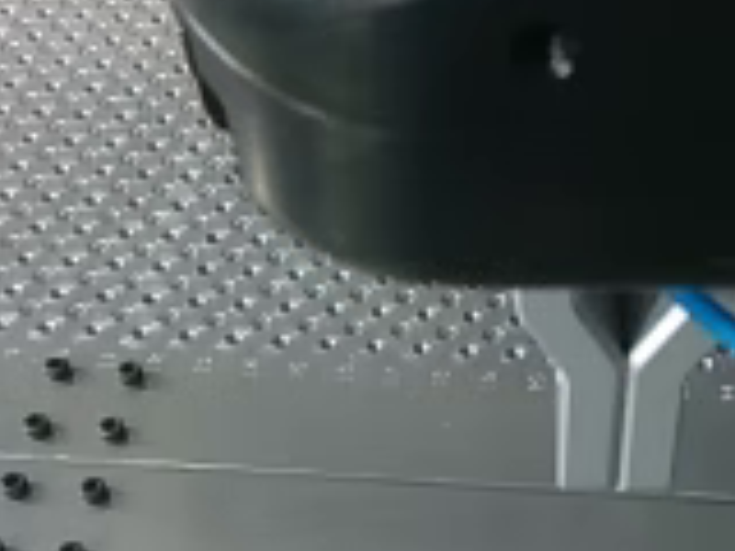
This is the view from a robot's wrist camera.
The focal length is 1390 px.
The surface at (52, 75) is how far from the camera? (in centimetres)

Maybe 74 cm.

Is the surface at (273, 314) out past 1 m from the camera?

no

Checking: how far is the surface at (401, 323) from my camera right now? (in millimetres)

Roughly 600 mm from the viewpoint.

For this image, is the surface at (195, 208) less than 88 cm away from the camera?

yes

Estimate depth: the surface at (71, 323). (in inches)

Roughly 24 in from the viewpoint.

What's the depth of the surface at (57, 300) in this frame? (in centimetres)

I'd estimate 62 cm.

